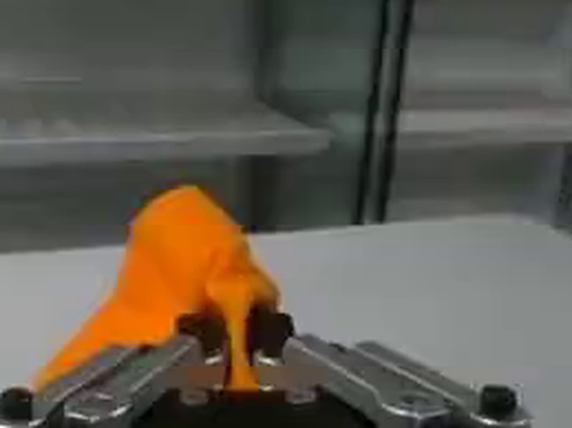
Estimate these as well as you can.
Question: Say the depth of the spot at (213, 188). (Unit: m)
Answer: 1.62

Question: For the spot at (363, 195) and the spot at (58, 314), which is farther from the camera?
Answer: spot at (363, 195)

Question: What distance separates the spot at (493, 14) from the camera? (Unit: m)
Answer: 1.76

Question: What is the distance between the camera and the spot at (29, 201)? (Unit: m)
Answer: 1.44

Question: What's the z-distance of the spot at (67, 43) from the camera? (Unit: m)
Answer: 1.40

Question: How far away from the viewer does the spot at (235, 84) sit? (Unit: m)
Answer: 1.59

